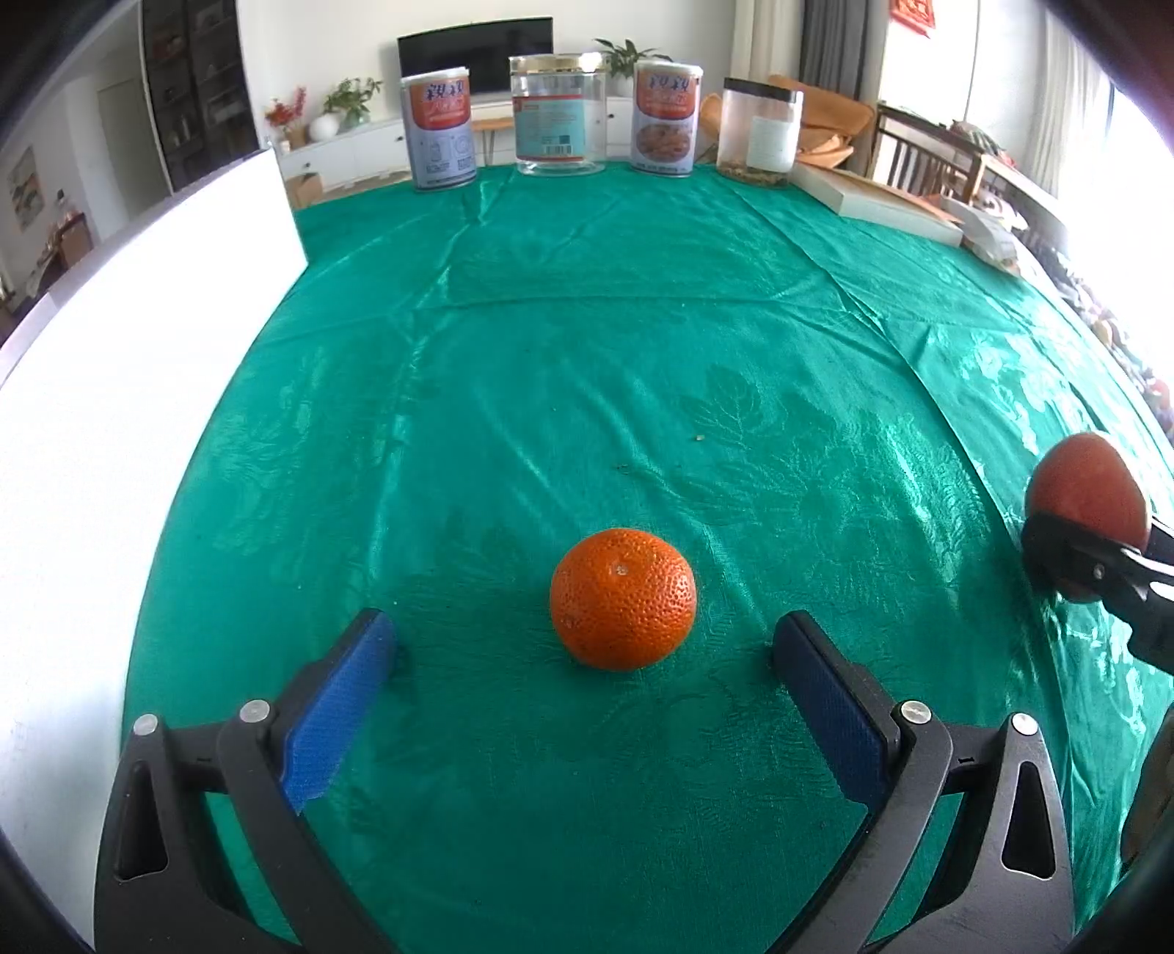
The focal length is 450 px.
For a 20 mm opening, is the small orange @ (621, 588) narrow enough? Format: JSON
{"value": false}

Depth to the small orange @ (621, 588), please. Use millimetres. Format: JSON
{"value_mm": 94}

